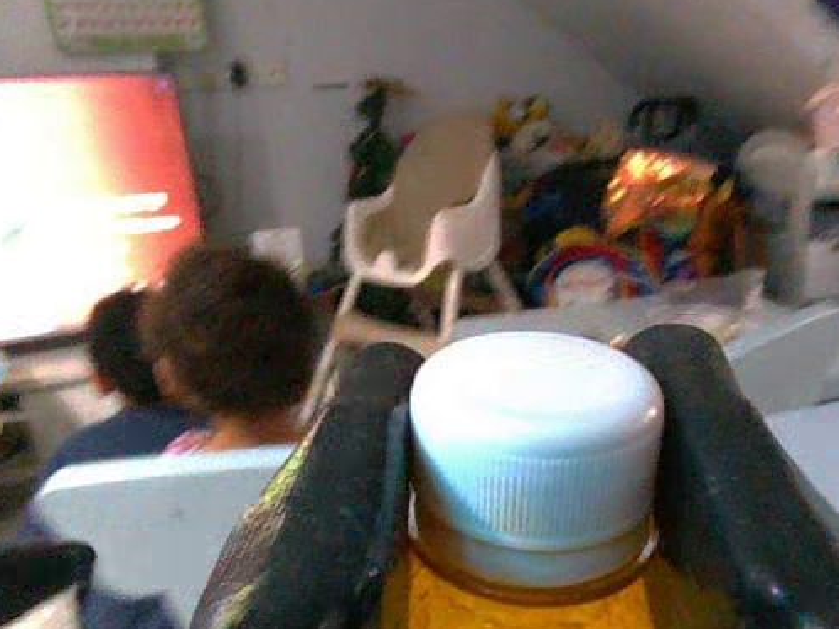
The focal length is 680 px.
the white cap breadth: 2.5 centimetres
